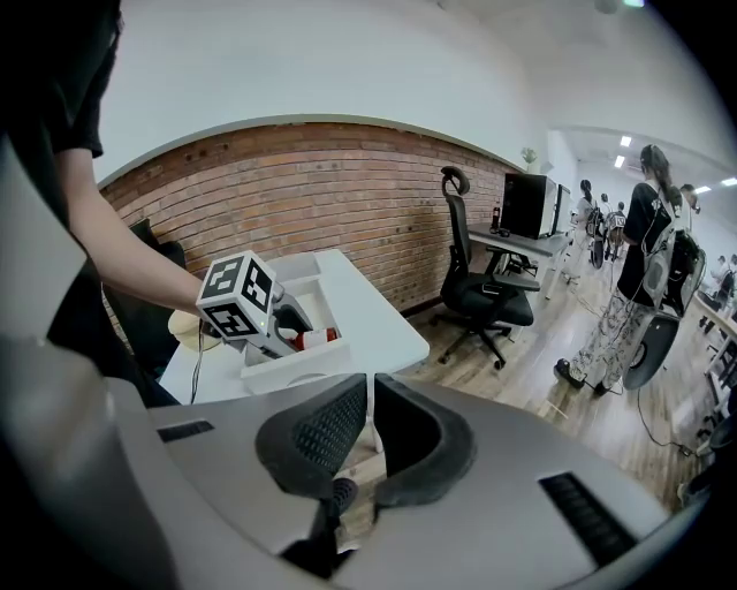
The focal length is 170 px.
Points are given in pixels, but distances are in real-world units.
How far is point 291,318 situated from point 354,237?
83.2 centimetres

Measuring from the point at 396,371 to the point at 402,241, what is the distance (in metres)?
1.06

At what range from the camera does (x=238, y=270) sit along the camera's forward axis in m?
0.17

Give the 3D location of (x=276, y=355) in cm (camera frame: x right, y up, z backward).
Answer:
(-14.3, -10.7, -24.3)

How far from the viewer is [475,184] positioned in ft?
4.32

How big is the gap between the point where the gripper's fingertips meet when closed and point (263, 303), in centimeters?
15.3

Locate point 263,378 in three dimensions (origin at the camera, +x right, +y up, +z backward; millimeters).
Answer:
(-163, -141, -226)

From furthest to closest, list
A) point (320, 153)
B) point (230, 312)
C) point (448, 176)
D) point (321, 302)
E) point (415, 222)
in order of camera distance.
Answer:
point (415, 222) → point (448, 176) → point (320, 153) → point (321, 302) → point (230, 312)

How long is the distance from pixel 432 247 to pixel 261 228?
1223 mm

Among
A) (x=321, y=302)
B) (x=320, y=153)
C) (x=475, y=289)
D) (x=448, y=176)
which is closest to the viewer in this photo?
(x=321, y=302)

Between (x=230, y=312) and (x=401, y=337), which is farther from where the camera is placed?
(x=401, y=337)

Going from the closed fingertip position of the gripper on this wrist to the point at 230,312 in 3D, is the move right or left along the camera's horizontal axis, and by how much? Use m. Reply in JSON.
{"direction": "left", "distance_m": 0.142}

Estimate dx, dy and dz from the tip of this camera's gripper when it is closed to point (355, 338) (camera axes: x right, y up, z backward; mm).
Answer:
(-21, -53, -246)

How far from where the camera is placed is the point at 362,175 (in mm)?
913

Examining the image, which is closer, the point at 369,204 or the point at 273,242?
the point at 273,242

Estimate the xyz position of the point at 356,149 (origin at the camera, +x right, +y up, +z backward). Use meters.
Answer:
(-0.070, 0.779, -0.832)

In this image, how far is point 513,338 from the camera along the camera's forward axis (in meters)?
1.17

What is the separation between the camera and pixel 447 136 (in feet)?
2.95

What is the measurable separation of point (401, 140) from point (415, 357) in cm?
123.2

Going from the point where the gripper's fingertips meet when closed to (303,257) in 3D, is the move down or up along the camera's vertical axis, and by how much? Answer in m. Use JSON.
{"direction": "up", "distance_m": 0.155}

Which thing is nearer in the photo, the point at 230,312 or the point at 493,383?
the point at 230,312

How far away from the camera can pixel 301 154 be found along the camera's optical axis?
0.73 metres

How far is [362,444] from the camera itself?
69.3cm

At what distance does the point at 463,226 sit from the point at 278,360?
3.400 feet

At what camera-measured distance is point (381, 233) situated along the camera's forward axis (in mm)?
1120

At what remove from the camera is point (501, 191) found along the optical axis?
1535mm

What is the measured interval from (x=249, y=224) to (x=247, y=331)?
83.2 centimetres
